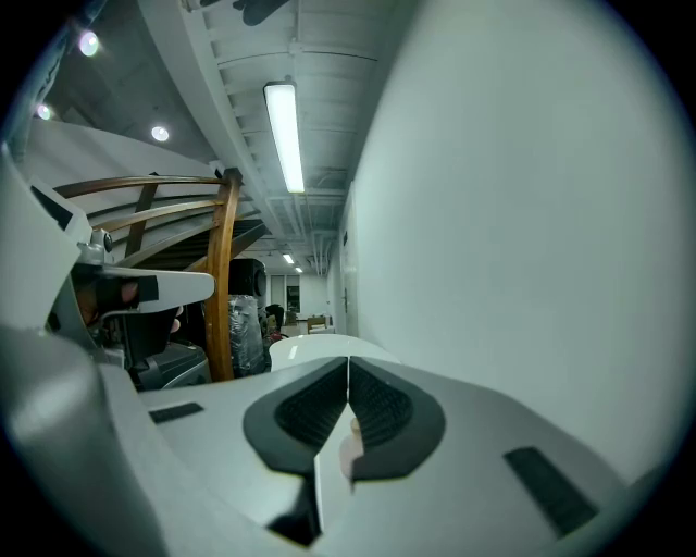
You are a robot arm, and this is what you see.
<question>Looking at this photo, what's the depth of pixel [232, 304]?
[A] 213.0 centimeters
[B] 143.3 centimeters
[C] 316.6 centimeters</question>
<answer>B</answer>
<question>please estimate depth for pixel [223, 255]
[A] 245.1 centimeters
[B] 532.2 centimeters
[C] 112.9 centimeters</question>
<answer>C</answer>
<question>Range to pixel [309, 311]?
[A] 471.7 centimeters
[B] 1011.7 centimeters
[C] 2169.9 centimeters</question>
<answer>A</answer>
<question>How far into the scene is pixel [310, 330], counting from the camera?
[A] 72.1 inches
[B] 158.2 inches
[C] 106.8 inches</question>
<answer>B</answer>
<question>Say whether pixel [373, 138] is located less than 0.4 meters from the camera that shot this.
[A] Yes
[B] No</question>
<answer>B</answer>
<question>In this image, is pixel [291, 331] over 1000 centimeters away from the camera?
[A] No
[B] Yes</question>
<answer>A</answer>
